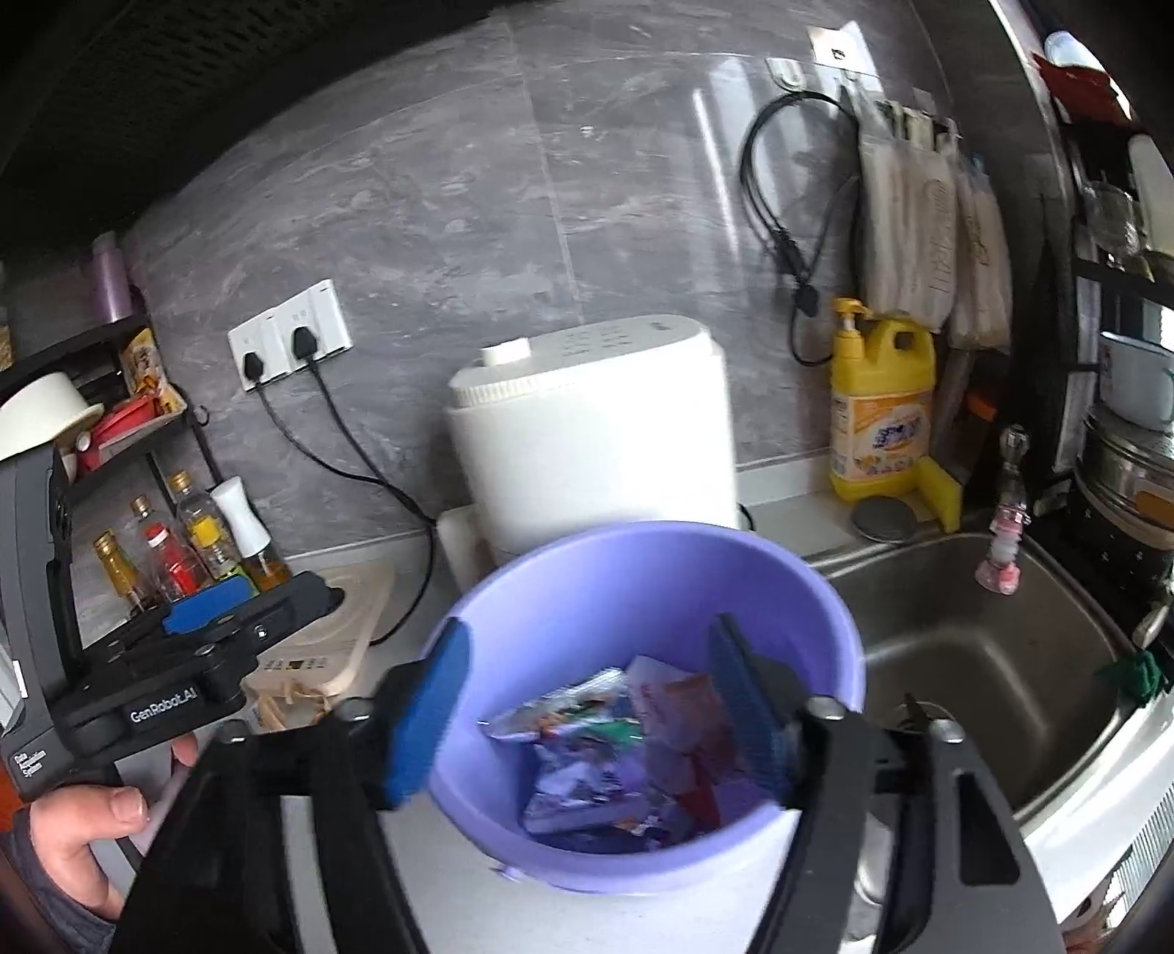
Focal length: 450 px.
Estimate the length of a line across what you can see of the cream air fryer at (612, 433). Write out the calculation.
True span ≈ 18.3 cm
Edge pixels: (459, 458), (730, 414)
Apparent span = √((730 − 459)² + (458 − 414)²) = 275 px
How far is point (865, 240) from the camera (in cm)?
36.6
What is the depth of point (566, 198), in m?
0.385
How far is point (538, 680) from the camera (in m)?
0.267
